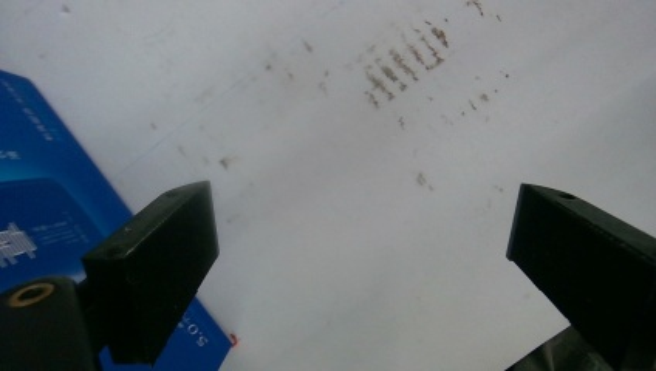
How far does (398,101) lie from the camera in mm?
245

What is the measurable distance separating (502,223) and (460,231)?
0.106 feet

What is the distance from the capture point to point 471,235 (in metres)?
0.254

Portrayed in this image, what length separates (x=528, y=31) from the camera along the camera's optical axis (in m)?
0.242

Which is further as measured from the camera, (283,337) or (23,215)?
(283,337)

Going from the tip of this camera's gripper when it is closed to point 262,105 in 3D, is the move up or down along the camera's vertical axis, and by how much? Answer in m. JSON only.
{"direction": "up", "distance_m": 0.066}

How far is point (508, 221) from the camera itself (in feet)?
0.830

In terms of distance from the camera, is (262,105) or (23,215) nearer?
(23,215)

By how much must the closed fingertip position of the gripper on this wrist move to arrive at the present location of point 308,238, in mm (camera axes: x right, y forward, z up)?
(-24, 139, -32)

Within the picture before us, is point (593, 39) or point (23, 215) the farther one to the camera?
point (593, 39)

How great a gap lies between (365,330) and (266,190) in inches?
5.17

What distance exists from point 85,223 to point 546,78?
0.326 meters

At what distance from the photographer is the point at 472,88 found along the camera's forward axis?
0.245m

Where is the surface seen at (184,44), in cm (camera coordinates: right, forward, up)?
(-10.3, 24.0, 10.2)

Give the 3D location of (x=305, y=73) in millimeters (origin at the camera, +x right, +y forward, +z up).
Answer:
(-16, 242, 81)

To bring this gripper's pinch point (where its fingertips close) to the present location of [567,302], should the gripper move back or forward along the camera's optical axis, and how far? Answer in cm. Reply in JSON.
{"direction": "back", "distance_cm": 3.6}

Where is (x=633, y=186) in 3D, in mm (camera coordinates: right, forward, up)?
(231, 252, 0)

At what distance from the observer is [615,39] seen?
0.795ft

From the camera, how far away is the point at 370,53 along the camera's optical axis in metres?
0.242

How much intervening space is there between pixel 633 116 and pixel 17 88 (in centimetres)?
43.4

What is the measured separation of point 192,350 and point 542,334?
260 mm

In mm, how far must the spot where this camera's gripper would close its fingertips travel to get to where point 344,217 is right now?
139

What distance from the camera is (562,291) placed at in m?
0.079

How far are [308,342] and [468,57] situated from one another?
24.4 centimetres

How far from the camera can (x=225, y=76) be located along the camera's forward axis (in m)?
0.242
